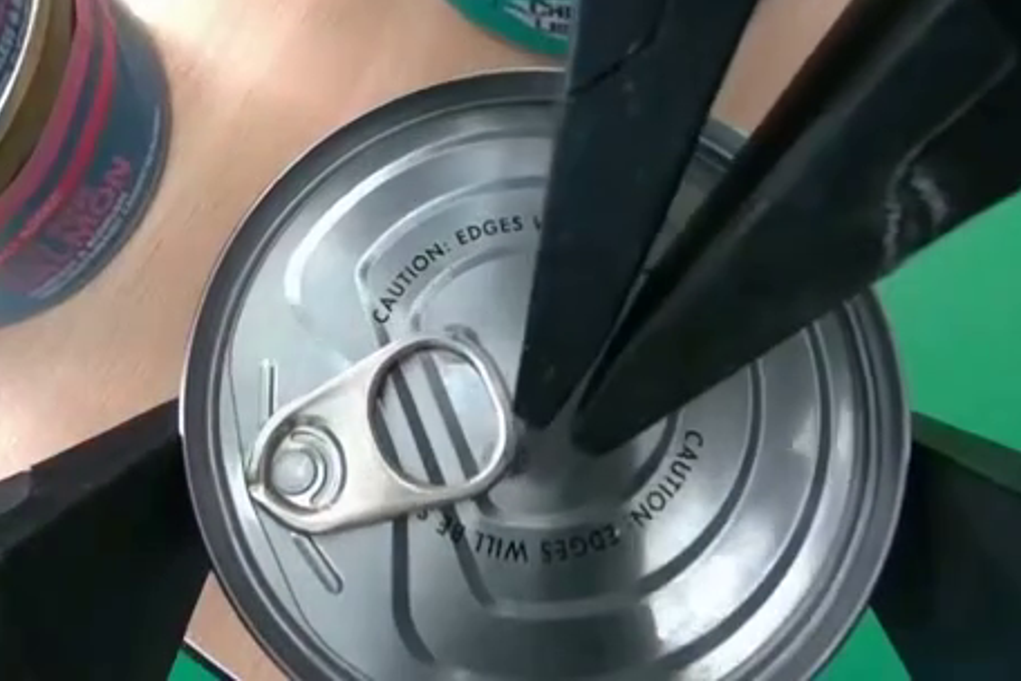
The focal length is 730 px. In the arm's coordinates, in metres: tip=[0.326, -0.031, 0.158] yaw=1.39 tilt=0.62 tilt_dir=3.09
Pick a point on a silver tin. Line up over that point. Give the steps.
Silver tin: at (545, 480)
Spot straight below the gripper: (525, 410)
Offset right in the image ≈ 0.003 m
Offset up in the image ≈ -0.011 m
Image right, in the arm's axes = (cos(yaw), sin(yaw)) = (cos(1.39), sin(1.39)) = (0.180, 0.984)
Image up, in the arm's axes = (-sin(yaw), cos(yaw)) = (-0.984, 0.180)
Move = offset right × image right + offset up × image up = 0.003 × (0.180, 0.984) + (-0.011) × (-0.984, 0.180) = (0.011, 0.001) m
Target = tip + move = (0.326, -0.031) + (0.011, 0.001) = (0.337, -0.030) m
Distance to move = √(0.011² + 0.001²) = 0.011 m
Lined up to begin with (within 0.02 m)? 0.011 < 0.02, so yes
